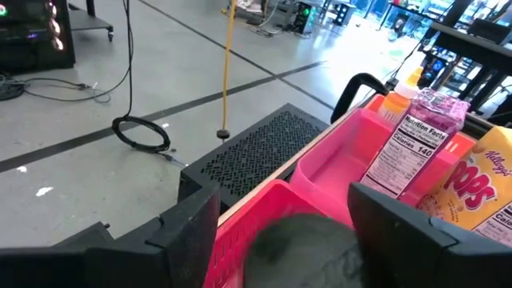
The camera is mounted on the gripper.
In the direction the gripper is pointing, how far off is the red tray at (241, 232)? Approx. 36 mm
If you want to line up with the red tray at (241, 232), is it a left or a right move? Left
